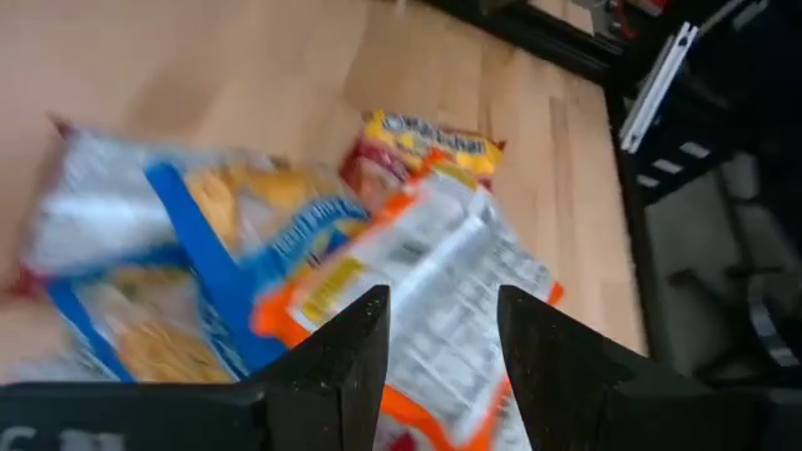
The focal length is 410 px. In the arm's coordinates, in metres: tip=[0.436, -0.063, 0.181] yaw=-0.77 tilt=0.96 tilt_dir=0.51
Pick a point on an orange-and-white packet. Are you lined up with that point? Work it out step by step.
Orange-and-white packet: pixel (435, 249)
Going straight down, the gripper lands at: (310, 402)
Error right in the image ≈ 0.034 m
Error up in the image ≈ 0.060 m
Image right, in the arm's axes = (cos(yaw), sin(yaw)) = (cos(-0.77), sin(-0.77)) = (0.718, -0.696)
Image up, in the arm's axes = (-sin(yaw), cos(yaw)) = (0.696, 0.718)
Move = error right × image right + error up × image up = 0.034 × (0.718, -0.696) + 0.060 × (0.696, 0.718) = (0.066, 0.019) m
Target = tip + move = (0.436, -0.063) + (0.066, 0.019) = (0.502, -0.044) m
Length of the move = √(0.066² + 0.019²) = 0.069 m
Lined up (within 0.02 m)? 0.069 ≥ 0.02, so no
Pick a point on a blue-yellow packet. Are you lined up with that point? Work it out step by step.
Blue-yellow packet: pixel (263, 219)
Going straight down, the gripper lands at: (310, 402)
Error right in the image ≈ -0.050 m
Error up in the image ≈ 0.076 m
Image right, in the arm's axes = (cos(yaw), sin(yaw)) = (cos(-0.77), sin(-0.77)) = (0.718, -0.696)
Image up, in the arm's axes = (-sin(yaw), cos(yaw)) = (0.696, 0.718)
Move = error right × image right + error up × image up = -0.050 × (0.718, -0.696) + 0.076 × (0.696, 0.718) = (0.017, 0.089) m
Target = tip + move = (0.436, -0.063) + (0.017, 0.089) = (0.453, 0.026) m
Length of the move = √(0.017² + 0.089²) = 0.091 m
Lined up (within 0.02 m)? 0.091 ≥ 0.02, so no
